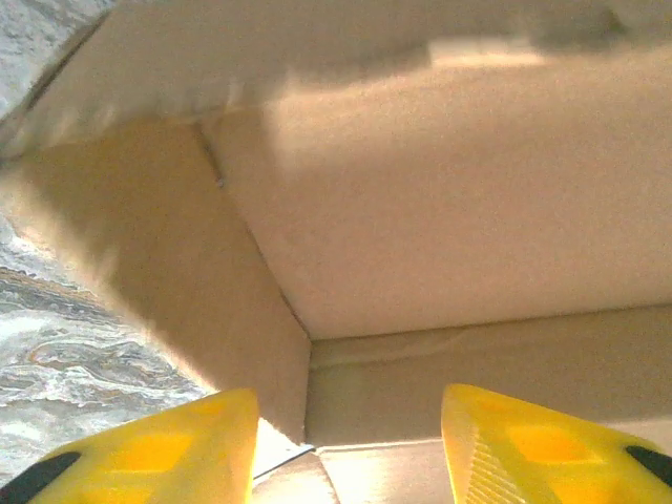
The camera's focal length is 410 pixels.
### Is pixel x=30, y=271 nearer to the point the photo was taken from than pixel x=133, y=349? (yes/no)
yes

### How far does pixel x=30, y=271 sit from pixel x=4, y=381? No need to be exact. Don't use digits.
fifty-four millimetres

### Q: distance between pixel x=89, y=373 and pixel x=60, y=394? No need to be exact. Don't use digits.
fifteen millimetres

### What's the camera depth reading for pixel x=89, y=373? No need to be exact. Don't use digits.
one hundred sixty-four millimetres

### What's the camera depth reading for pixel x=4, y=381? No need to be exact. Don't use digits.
one hundred fifty millimetres

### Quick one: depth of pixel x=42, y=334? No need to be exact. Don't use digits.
one hundred forty-four millimetres

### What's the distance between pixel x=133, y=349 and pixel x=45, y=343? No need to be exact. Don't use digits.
thirty millimetres

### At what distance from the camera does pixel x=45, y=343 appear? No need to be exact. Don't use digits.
one hundred forty-seven millimetres

